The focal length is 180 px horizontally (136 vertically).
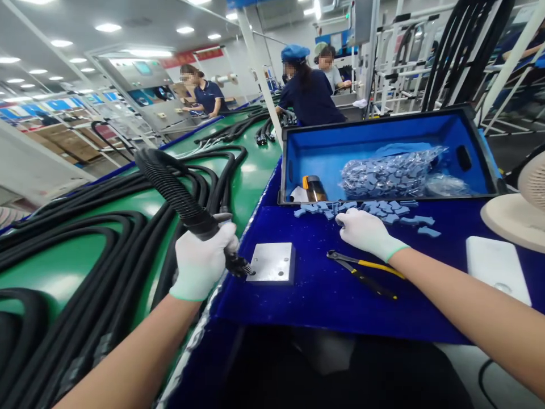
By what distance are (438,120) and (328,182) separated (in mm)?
491

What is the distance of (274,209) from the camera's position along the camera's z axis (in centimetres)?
59.7

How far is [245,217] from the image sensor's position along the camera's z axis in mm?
717

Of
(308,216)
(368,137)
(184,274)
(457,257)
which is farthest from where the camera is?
(368,137)

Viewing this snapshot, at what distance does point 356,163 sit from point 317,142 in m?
0.254

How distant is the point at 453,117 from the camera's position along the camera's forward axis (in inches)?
20.77

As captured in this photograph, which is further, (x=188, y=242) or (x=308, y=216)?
(x=308, y=216)

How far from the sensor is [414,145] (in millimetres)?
546

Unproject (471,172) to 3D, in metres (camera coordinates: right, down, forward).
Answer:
(0.635, -0.137, 0.480)

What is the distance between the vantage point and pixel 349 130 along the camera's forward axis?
669mm

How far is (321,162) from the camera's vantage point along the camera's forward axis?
0.747m

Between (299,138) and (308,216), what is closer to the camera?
(308,216)

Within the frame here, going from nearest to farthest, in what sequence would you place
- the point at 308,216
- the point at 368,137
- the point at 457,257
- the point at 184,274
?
the point at 184,274
the point at 457,257
the point at 308,216
the point at 368,137

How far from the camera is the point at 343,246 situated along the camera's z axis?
41.6 cm

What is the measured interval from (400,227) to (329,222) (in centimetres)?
18.1

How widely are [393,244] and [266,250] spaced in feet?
0.880

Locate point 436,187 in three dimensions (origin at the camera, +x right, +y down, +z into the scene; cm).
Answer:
(54.2, -7.5, 51.4)

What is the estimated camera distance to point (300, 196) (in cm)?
72.5

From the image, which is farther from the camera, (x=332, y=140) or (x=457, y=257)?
(x=332, y=140)

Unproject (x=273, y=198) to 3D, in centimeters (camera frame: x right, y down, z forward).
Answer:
(0.5, -3.3, 69.8)

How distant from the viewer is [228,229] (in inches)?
12.15

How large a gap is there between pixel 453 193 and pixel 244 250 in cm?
68.6

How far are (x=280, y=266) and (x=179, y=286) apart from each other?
177 mm
